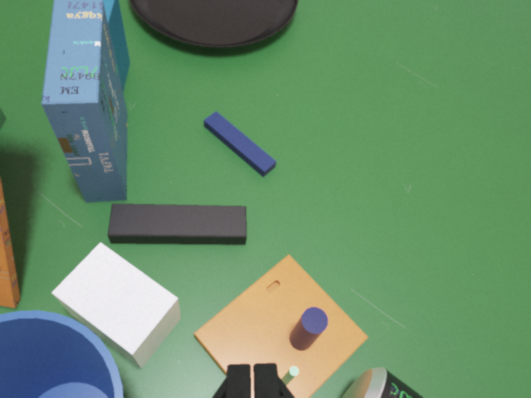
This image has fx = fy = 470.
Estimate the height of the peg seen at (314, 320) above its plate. Roughly 4 cm.
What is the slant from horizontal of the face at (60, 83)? Roughly 0 degrees.
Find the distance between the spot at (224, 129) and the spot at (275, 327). Roughly 15 cm.
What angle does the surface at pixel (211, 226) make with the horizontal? Roughly 0 degrees.
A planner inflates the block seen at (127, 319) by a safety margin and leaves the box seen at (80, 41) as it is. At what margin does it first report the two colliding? Roughly 5 cm.
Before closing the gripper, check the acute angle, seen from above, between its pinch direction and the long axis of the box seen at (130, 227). Roughly 0 degrees.
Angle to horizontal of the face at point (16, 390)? Roughly 82 degrees.
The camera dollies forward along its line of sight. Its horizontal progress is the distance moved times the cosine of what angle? Roughly 60 degrees.
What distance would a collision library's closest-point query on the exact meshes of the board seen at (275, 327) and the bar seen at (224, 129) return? Roughly 6 cm.
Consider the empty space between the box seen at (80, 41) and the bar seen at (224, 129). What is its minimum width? Roughly 5 cm.
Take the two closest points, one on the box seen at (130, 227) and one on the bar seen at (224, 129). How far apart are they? Roughly 3 cm.
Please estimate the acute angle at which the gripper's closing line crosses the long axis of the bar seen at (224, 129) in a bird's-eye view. Roughly 45 degrees.
